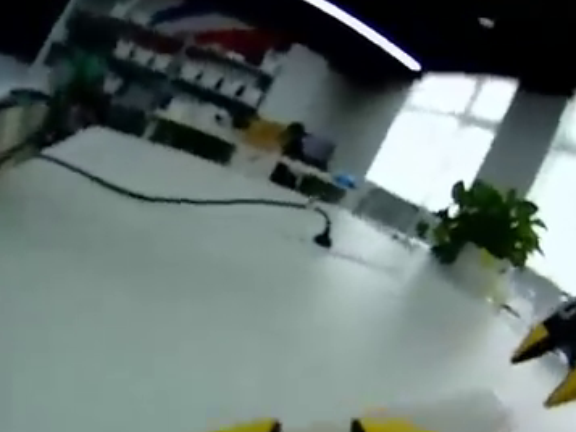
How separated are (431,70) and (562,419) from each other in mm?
4560

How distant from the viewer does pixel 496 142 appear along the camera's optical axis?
8.995ft

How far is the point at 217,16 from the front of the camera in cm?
432.5

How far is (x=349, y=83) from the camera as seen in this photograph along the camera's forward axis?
534.2cm

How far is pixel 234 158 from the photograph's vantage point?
111.24 inches

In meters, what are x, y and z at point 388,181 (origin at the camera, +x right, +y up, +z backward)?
(1.224, 0.453, -4.047)

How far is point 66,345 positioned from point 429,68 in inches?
188.71

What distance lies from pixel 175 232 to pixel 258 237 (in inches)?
5.77

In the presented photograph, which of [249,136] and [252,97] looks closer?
[249,136]

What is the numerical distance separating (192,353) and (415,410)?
155 mm

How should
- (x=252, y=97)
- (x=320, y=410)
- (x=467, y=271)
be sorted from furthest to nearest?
(x=252, y=97), (x=467, y=271), (x=320, y=410)

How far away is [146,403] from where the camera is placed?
0.14 m

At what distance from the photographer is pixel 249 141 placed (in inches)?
120.92

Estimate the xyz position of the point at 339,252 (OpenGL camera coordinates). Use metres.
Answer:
(0.096, -0.067, -0.621)

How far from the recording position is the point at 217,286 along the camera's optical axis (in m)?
0.30

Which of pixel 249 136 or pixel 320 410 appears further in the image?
pixel 249 136

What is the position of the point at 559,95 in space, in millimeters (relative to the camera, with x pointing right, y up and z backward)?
(2391, 1242, -2201)

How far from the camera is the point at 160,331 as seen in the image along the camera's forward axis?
20.7 cm

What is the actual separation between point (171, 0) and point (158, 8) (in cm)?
21.7

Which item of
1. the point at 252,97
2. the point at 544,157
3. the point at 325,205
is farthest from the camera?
the point at 252,97

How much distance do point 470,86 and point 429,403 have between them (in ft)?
13.15

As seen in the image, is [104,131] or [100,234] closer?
[100,234]

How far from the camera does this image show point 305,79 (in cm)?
506.9
